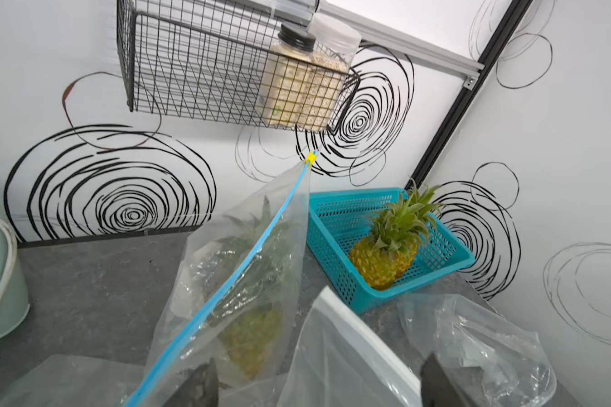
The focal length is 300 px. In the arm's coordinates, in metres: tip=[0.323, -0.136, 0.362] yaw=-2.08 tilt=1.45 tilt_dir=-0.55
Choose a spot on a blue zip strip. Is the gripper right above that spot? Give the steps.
Blue zip strip: pixel (167, 358)
Where the gripper would land: below the image
Gap right in the image ≈ -0.064 m
Gap up in the image ≈ 0.076 m
Image right, in the arm's axes = (cos(yaw), sin(yaw)) = (cos(-2.08), sin(-2.08)) = (-0.487, -0.873)
Image up, in the arm's axes = (-sin(yaw), cos(yaw)) = (0.873, -0.487)
Move = gap right * image right + gap up * image up = -0.064 * (-0.487, -0.873) + 0.076 * (0.873, -0.487) = (0.098, 0.019) m
Goal = tip + move = (0.323, -0.136) + (0.098, 0.019) = (0.421, -0.117) m
Distance to move = sqrt(0.098^2 + 0.019^2) = 0.100 m
Lined up (within 0.02 m)? 0.100 >= 0.02, so no
